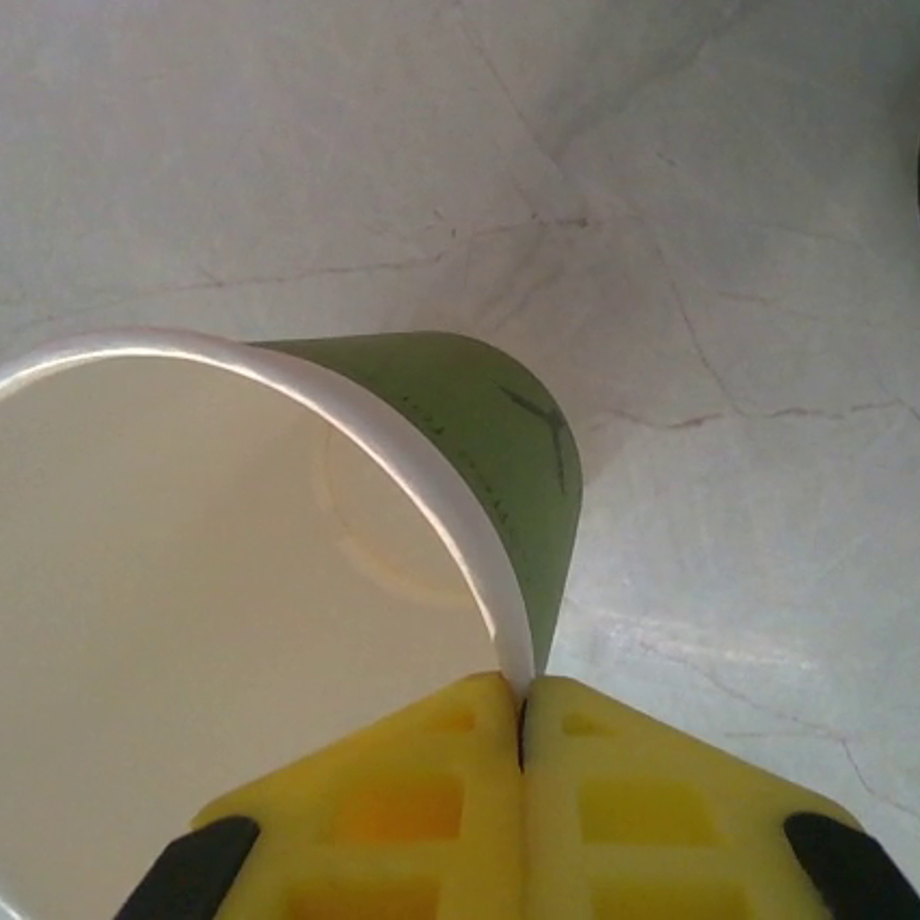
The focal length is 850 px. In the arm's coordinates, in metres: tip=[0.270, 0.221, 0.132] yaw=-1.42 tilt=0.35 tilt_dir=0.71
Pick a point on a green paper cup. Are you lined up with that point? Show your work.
Green paper cup: at (150, 597)
Where the gripper would land: (611, 469)
Offset right in the picture ≈ -0.070 m
Offset up in the picture ≈ -0.004 m
Picture right, in the arm's axes = (cos(yaw), sin(yaw)) = (cos(-1.42), sin(-1.42)) = (0.150, -0.989)
Picture up, in the arm's axes = (-sin(yaw), cos(yaw)) = (0.989, 0.150)
Move = offset right × picture right + offset up × picture up = -0.070 × (0.150, -0.989) + (-0.004) × (0.989, 0.150) = (-0.014, 0.069) m
Target = tip + move = (0.270, 0.221) + (-0.014, 0.069) = (0.256, 0.290) m
Length of the move = √((-0.014)² + 0.069²) = 0.070 m
Lined up (within 0.02 m)? 0.070 ≥ 0.02, so no
